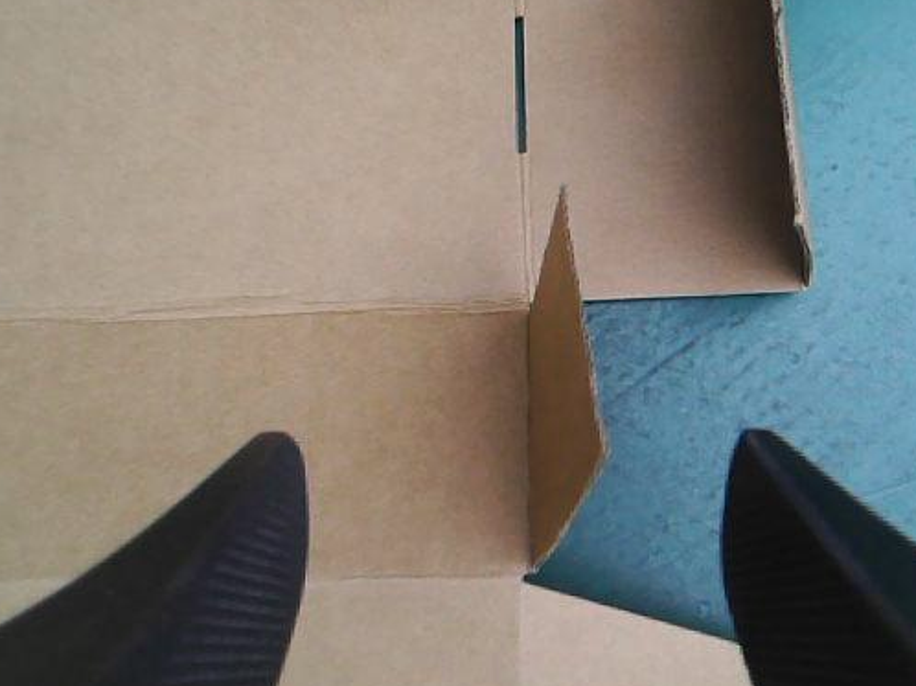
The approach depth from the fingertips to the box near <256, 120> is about 0.253 meters.
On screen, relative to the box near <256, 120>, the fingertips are lower.
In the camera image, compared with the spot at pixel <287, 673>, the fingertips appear higher.
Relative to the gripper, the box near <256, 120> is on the left.
